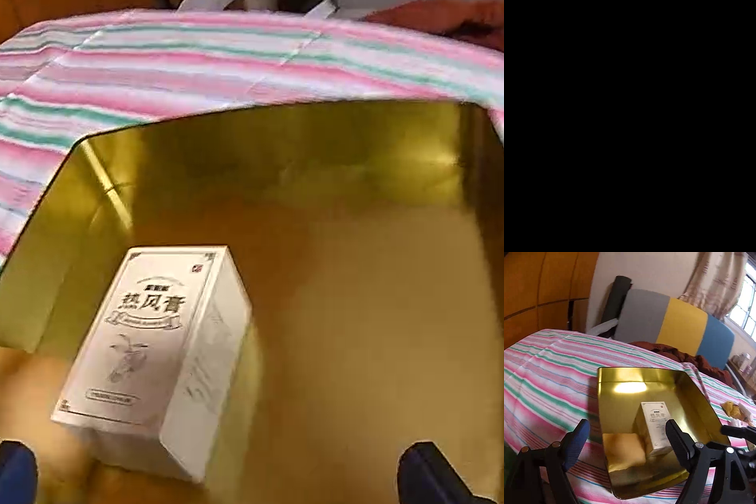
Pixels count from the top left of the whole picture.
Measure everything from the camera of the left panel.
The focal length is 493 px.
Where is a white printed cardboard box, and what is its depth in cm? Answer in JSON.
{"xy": [155, 356], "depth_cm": 19.4}
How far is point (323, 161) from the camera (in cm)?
30.9
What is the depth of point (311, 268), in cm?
27.0
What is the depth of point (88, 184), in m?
0.34
